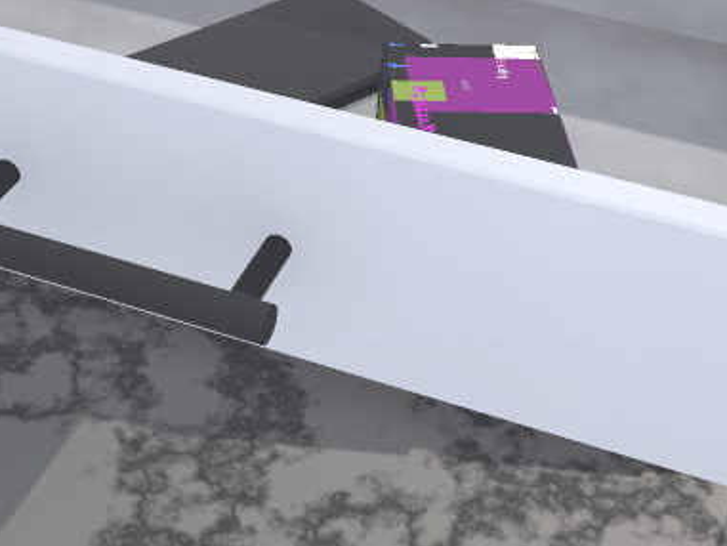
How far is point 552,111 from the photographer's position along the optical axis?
373 mm

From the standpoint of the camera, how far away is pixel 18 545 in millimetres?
535

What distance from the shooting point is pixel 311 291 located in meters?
0.320

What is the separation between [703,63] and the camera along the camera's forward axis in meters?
0.484

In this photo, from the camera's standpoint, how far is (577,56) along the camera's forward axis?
482 mm

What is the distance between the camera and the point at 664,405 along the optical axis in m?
0.301
